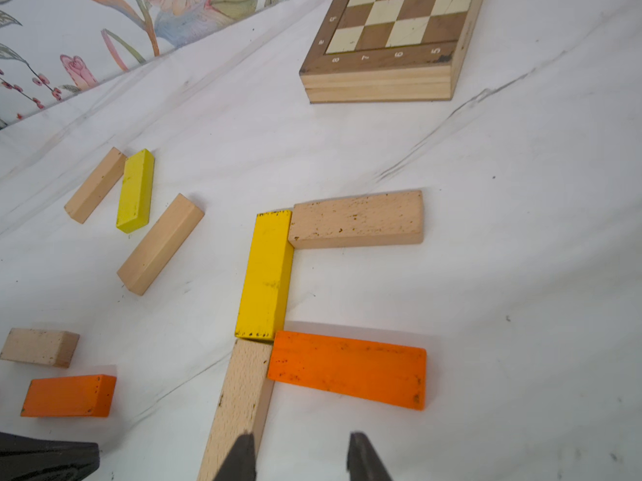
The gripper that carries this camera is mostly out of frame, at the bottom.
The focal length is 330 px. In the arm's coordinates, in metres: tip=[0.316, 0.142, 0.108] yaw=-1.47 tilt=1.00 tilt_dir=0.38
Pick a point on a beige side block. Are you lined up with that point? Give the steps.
Beige side block: pixel (38, 347)
Going straight down, the gripper lands at: (370, 453)
Offset right in the picture ≈ -0.291 m
Offset up in the picture ≈ 0.077 m
Picture right, in the arm's axes = (cos(yaw), sin(yaw)) = (cos(-1.47), sin(-1.47)) = (0.101, -0.995)
Picture up, in the arm's axes = (-sin(yaw), cos(yaw)) = (0.995, 0.101)
Move = offset right * picture right + offset up * picture up = -0.291 * (0.101, -0.995) + 0.077 * (0.995, 0.101) = (0.047, 0.297) m
New position = tip + move = (0.316, 0.142) + (0.047, 0.297) = (0.363, 0.439) m
Distance to move = sqrt(0.047^2 + 0.297^2) = 0.301 m
Lined up (within 0.02 m)? 0.301 >= 0.02, so no
